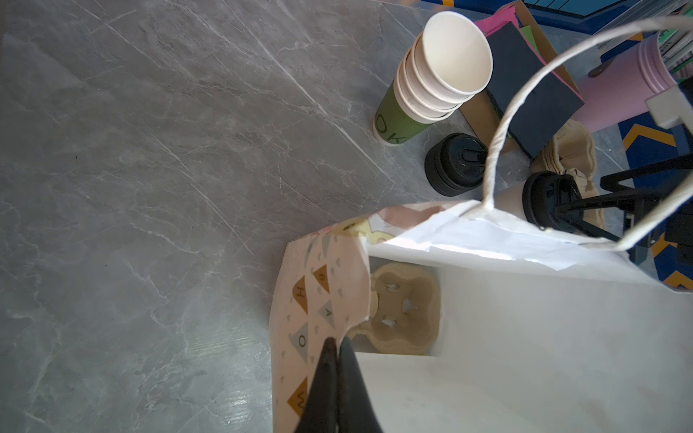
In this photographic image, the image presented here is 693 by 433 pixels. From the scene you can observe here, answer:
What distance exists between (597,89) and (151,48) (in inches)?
28.88

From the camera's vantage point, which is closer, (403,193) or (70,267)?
(70,267)

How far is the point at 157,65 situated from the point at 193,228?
0.704 feet

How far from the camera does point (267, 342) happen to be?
31.3 cm

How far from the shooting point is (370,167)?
0.389 meters

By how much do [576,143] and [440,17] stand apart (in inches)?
16.06

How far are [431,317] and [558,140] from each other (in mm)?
429

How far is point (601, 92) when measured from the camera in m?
0.438

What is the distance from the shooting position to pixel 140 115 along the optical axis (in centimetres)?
31.5

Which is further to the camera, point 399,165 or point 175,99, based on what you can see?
point 399,165

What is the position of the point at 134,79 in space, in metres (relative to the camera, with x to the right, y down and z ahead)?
(-0.267, -0.163, 0.320)

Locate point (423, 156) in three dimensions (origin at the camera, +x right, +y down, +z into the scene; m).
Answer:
(0.147, -0.089, 0.417)

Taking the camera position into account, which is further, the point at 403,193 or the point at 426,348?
the point at 403,193

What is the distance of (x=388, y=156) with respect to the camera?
40.0 centimetres

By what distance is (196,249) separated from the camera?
1.012 feet

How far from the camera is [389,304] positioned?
324 millimetres

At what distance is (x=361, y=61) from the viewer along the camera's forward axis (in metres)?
0.416
